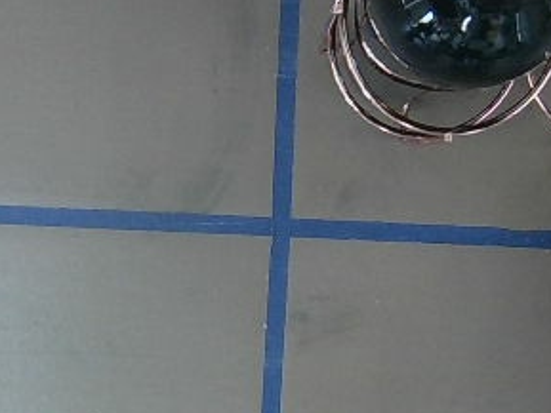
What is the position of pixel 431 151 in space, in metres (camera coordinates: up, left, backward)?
(0.028, -0.080, -0.456)

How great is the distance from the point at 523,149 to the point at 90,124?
0.729 feet

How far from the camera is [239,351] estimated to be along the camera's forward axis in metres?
0.464

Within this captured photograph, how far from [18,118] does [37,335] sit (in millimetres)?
114

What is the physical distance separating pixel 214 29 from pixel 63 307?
16.4 centimetres

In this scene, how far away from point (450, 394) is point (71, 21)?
0.276 meters

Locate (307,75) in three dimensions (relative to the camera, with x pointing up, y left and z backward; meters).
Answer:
(0.066, -0.016, -0.455)

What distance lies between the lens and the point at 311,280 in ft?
1.513

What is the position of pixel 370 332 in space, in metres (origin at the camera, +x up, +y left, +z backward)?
(-0.067, -0.050, -0.462)

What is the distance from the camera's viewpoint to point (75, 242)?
461 mm

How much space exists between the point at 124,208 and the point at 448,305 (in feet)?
0.581

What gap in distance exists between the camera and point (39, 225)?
46.0 cm

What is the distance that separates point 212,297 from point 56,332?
8.5 centimetres

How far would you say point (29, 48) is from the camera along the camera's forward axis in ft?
1.492

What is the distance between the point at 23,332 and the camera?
1.522ft

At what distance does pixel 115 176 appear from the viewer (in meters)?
0.458

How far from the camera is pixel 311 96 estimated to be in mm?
455

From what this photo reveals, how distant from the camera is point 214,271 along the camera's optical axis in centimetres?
46.1
